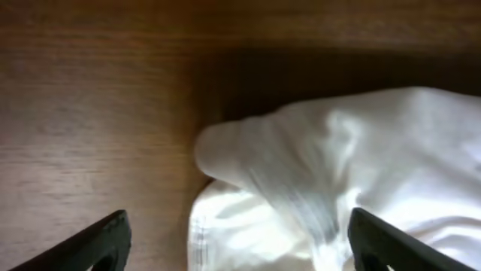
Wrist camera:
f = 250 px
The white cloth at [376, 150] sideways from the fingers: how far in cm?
right 6.2
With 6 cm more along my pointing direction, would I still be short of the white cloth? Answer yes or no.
No.
